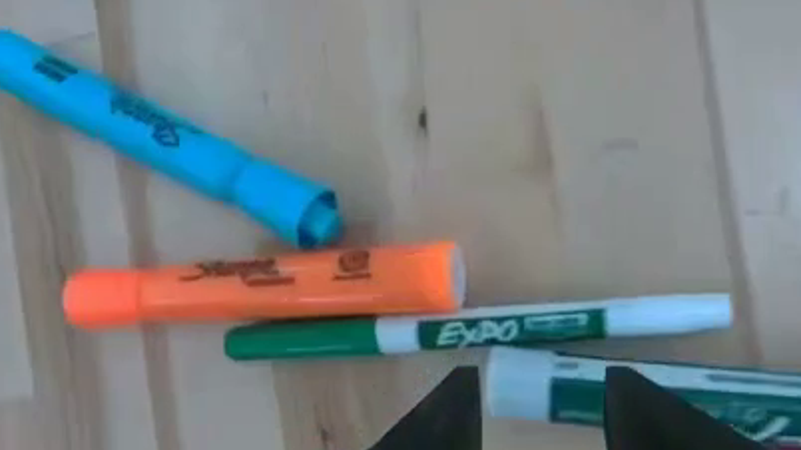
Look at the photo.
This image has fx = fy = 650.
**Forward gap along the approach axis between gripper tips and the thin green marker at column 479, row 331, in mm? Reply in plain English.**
The thin green marker at column 479, row 331 lies ahead of the gripper tips, along the gripper axis, by 55 mm.

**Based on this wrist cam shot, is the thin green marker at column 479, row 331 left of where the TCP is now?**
yes

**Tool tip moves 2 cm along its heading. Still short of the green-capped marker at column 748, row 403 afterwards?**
yes

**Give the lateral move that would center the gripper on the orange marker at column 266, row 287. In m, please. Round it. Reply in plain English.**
With respect to the gripper tips, the lateral displacement of the orange marker at column 266, row 287 is 0.07 m left.

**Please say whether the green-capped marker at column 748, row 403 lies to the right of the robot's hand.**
yes

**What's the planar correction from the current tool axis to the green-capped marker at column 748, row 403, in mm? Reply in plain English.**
The in-plane displacement from the gripper axis to the green-capped marker at column 748, row 403 amounts to 50 mm right and 22 mm down.

